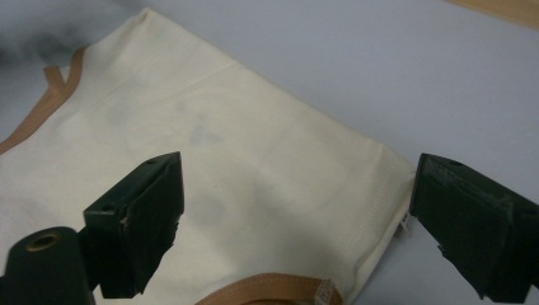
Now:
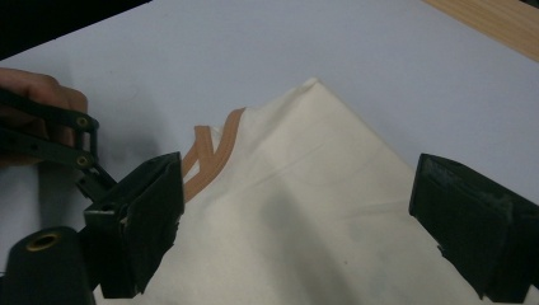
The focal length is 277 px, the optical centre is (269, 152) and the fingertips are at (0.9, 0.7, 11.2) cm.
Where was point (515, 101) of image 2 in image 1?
out of view
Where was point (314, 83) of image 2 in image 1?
[148, 11]
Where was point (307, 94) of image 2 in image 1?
[144, 23]
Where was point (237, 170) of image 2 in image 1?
[85, 93]
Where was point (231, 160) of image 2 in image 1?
[80, 87]
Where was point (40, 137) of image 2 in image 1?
out of view
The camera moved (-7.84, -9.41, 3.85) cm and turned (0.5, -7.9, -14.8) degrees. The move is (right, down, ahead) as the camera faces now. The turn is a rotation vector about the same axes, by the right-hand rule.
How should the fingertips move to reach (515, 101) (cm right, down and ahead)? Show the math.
Same point in image 1: out of view, so can't triangulate
Depth by eye ≈ 20.4 cm
Right of the camera ≈ 18.3 cm
Down from the camera ≈ -3.8 cm
From the fingertips = (right, down, depth) − fingertips = (18.3, -3.8, 20.4) − (0.9, 0.7, 11.2) = (17.4, -4.5, 9.2) cm
Would closing now pinch that exact spot? no
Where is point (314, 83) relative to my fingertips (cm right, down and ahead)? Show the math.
Same point in image 1: (148, 11)
Lens distortion: small
With the camera's turn undone = (148, 11) rotated by (-0.5, 7.9, 14.8) degrees = (228, -1)
Disparity in x = 228 − 314 = -86 px
Pixels from centre = 228 − 269 = -41 px
Depth = (focal length × move right − pixels from centre × move ahead) / disparity = (277 × (-7.84) − (-41) × 3.85) / (-86) = (-2171.68 − (-157.85)) / (-86) = -2013.83 / (-86) = 23.4 cm
Right of the camera = (x − centre x) × depth / focal length = (314 − 269) × 23.4 / 277 = 3.8 cm
Down from the camera = (y − centre y) × depth / focal length = (83 − 152) × 23.4 / 277 = -5.8 cm
From the fingertips = (right, down, depth) − fingertips = (3.8, -5.8, 23.4) − (0.9, 0.7, 11.2) = (2.9, -6.5, 12.2) cm
Would closing now pinch that exact spot? no
